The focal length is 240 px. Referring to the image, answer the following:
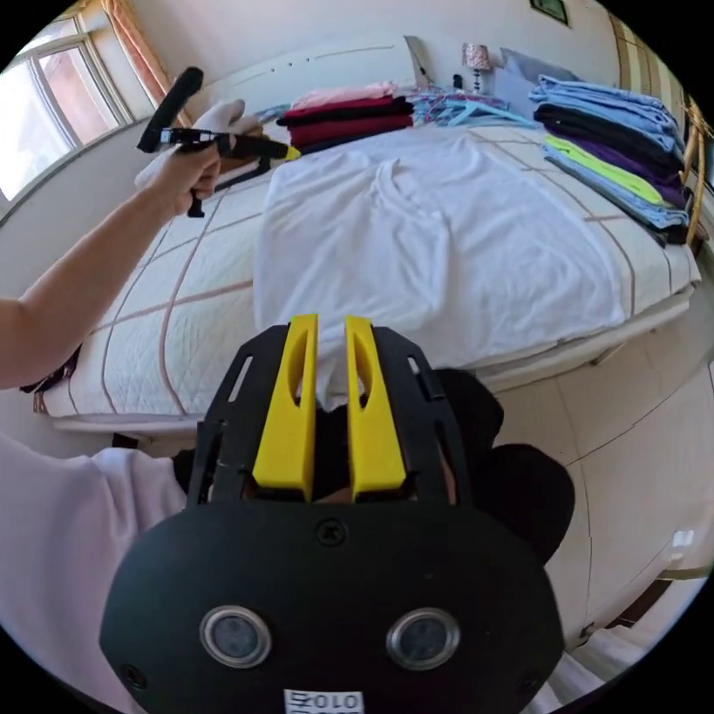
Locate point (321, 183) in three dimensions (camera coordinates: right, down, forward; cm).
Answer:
(-6.2, -32.5, 38.7)

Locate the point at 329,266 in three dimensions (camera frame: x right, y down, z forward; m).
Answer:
(-0.032, -0.106, 0.273)

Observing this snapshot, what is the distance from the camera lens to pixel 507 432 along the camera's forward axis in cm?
72.2

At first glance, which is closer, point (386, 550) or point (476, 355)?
point (386, 550)

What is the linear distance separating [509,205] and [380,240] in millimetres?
238

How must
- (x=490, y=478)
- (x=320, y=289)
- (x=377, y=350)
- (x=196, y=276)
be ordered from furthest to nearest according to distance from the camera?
(x=196, y=276), (x=320, y=289), (x=490, y=478), (x=377, y=350)

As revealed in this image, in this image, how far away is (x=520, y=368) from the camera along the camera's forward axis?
1.039ft

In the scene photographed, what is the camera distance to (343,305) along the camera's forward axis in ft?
0.820

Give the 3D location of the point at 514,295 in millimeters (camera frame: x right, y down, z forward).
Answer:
(196, -74, 262)

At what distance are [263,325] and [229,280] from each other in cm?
12.4

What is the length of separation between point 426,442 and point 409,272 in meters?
0.226

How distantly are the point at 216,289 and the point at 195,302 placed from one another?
0.041 metres

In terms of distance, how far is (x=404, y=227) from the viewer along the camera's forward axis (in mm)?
296

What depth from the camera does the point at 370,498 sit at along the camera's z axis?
0.062 meters

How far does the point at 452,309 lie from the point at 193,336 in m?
0.341

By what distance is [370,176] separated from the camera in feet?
1.265

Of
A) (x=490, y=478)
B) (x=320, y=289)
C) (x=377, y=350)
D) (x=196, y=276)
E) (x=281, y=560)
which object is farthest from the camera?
(x=196, y=276)

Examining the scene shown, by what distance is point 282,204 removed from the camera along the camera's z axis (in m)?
0.366

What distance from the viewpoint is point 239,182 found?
0.540 m

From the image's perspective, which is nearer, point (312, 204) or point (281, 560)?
point (281, 560)

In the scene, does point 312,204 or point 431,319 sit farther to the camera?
point 312,204

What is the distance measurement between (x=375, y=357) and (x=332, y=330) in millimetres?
151

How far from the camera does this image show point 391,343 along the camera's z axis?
0.341ft
